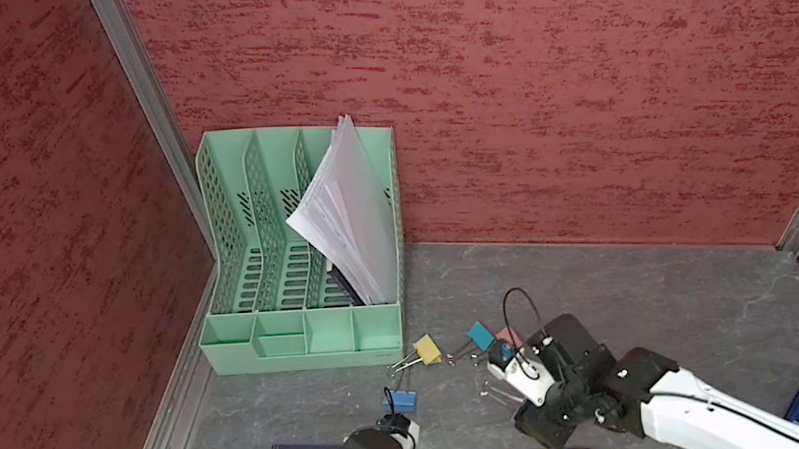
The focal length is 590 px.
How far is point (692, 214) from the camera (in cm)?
120.5
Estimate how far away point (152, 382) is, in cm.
102.5
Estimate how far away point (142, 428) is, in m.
0.999
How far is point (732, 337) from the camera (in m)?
1.099
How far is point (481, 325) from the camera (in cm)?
108.4
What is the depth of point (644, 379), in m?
0.596
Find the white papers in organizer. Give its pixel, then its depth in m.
(346, 209), 0.958 m
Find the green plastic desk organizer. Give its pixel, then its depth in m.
(277, 302), 1.131 m
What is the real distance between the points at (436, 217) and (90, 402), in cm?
67.5
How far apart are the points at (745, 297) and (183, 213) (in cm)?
109.5
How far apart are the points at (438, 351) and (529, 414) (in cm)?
32.7
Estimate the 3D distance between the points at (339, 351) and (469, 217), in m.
0.390
